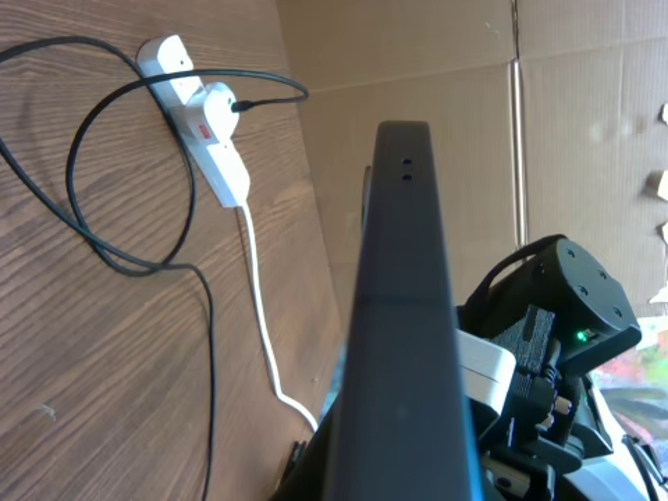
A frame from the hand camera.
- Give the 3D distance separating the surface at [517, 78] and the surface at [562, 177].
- 23 cm
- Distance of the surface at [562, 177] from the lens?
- 91 cm
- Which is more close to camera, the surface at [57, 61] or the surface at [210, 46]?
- the surface at [57, 61]
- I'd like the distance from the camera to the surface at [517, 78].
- 86 cm
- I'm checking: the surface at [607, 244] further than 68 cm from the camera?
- yes
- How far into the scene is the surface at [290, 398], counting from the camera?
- 73 cm
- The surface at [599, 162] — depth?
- 88 cm
